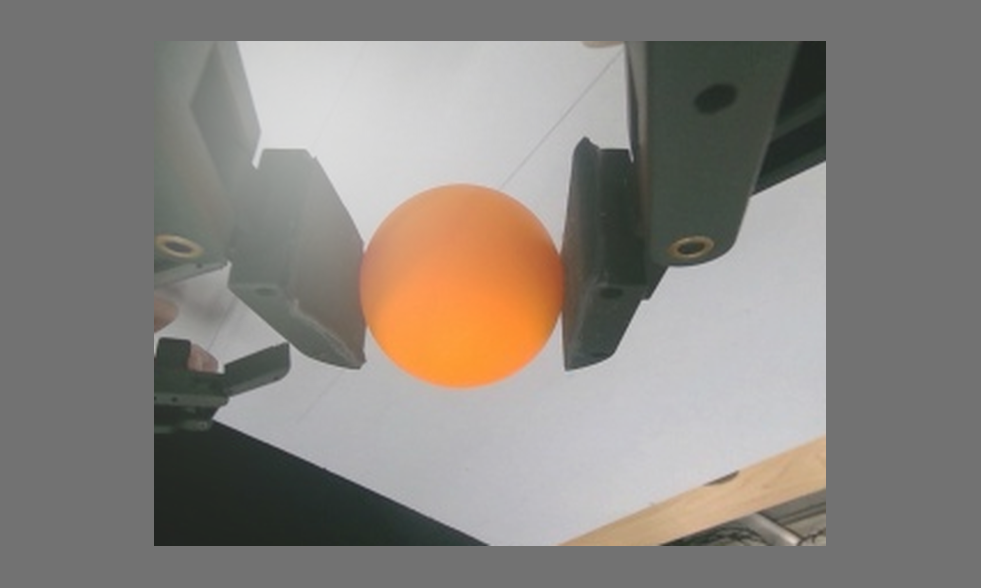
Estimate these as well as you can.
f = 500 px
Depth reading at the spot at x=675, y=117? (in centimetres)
5.4

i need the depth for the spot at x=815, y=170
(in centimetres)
23.1

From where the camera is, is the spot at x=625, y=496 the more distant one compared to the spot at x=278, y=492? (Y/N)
N

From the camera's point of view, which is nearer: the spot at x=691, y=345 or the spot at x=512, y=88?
spot at x=512, y=88

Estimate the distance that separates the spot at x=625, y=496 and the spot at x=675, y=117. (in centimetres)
46.4

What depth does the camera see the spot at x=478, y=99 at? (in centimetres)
23.5

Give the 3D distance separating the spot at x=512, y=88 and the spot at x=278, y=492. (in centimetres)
92.4

